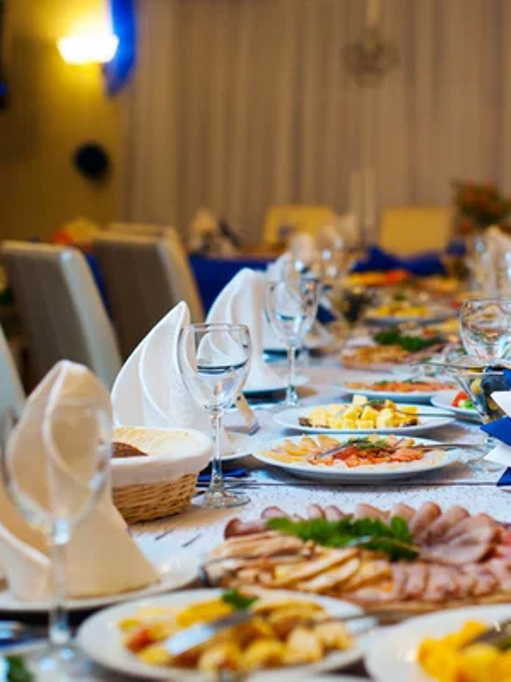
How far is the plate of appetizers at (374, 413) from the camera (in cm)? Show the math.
Opposite edges: (274, 415), (453, 420)
True size ≈ 26.2 cm
Size in the image = √((453 - 274)² + (420 - 415)²) = 179 px
Focal length ≈ 1310 px
Distance from the camera = focal length · true size / size in the image = 1310 · 26.2 / 179 = 191.7 cm
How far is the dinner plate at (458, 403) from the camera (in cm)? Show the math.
Opposite edges: (432, 396), (481, 420)
True size ≈ 8.6 cm
Size in the image = √((481 - 432)² + (420 - 396)²) = 55 px
Distance from the camera = focal length · true size / size in the image = 1310 · 8.6 / 55 = 204.8 cm
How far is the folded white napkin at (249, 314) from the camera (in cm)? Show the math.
Opposite edges: (241, 269), (266, 391)
True size ≈ 22.4 cm
Size in the image = √((266 - 241)² + (391 - 269)²) = 125 px
Distance from the camera = focal length · true size / size in the image = 1310 · 22.4 / 125 = 234.8 cm
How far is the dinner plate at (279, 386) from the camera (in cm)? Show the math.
Opposite edges: (243, 388), (308, 383)
True size ≈ 11.3 cm
Size in the image = √((308 - 243)² + (388 - 383)²) = 65 px
Distance from the camera = focal length · true size / size in the image = 1310 · 11.3 / 65 = 227.7 cm
